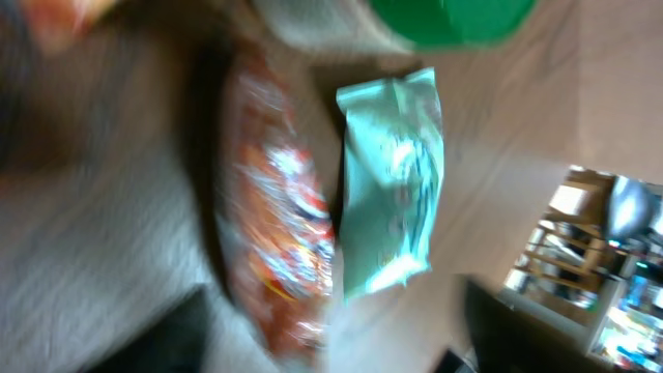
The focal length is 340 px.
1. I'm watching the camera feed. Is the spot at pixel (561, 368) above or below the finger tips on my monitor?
below
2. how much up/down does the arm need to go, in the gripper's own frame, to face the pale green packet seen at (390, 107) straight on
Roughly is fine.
up: 4 cm
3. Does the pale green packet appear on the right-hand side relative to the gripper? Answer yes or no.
yes
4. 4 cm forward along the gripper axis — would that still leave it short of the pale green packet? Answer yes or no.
yes
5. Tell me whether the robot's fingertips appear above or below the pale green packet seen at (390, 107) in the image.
below
